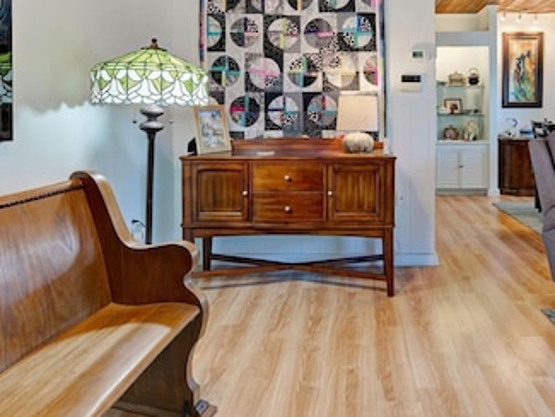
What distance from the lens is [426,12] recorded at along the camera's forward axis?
10.8 ft

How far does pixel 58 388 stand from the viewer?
4.45ft

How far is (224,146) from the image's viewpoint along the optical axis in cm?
332

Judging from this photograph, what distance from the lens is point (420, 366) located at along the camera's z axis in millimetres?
2212

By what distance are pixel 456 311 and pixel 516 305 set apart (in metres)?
0.38

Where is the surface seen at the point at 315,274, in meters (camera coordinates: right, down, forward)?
(0.28, 0.45, 3.53)

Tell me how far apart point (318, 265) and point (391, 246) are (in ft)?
1.86

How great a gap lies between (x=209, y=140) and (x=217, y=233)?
1.95 feet

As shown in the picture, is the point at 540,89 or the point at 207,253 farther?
the point at 540,89

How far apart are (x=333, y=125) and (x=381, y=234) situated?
0.90 metres

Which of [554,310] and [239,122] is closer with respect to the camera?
[554,310]

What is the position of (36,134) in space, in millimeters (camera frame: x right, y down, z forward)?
(-972, -316, 2134)

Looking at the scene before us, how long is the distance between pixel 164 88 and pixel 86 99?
0.47 m

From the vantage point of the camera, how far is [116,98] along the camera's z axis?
2.22 m

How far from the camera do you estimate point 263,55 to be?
3436 mm

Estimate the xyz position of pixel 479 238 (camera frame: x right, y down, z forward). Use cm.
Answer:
(183, 27, 434)

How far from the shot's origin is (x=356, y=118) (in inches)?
133

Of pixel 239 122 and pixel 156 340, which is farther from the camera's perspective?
pixel 239 122

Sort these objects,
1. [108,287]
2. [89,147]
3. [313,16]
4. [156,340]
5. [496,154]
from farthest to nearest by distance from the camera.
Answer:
[496,154]
[313,16]
[89,147]
[108,287]
[156,340]

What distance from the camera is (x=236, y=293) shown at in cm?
324

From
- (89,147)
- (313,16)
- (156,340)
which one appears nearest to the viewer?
(156,340)

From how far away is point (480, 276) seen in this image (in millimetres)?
3348

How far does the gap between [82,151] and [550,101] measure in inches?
247
